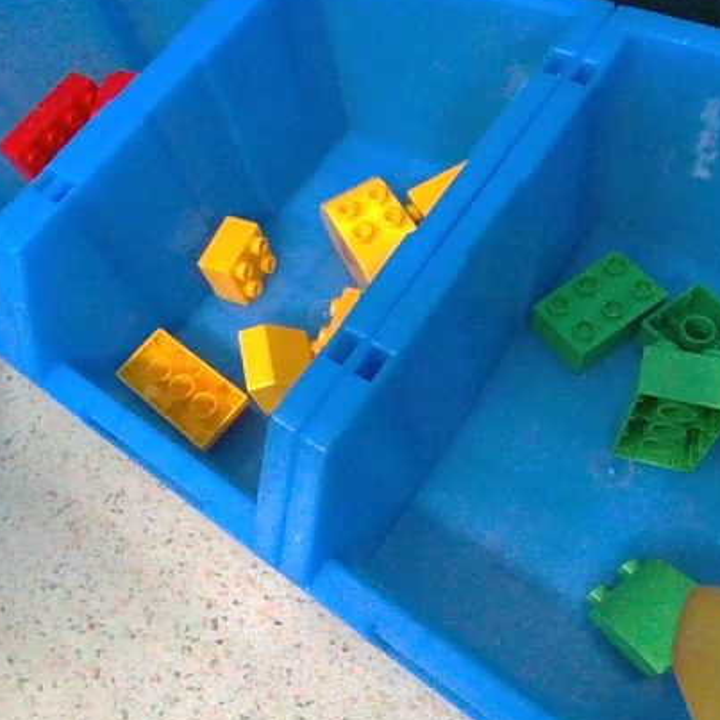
Q1. Measuring sideways from the green brick at pixel (697, 322), which edge of the frame, left or right, could a ruler reach in the shortest distance?
A1. Right

Q2. Turned upside down by a half turn, would the image show the yellow lego at pixel (181, 386) in its right half?
A2. Yes

Q3. Which side of the yellow lego at pixel (181, 386), left or right, should a spoon go if it must sit between the yellow lego at pixel (181, 386) and the yellow brick at pixel (368, 220) in the picture?
A3. Right

Q4. Suppose someone nudged the green lego at pixel (594, 309) closer to the gripper. In the camera's view, would it shift left or right?
A4. Left

Q5. To make the green lego at pixel (594, 309)'s bounding box enclose the yellow brick at pixel (368, 220) as well, do you extend it on the left or right side?
A5. Left

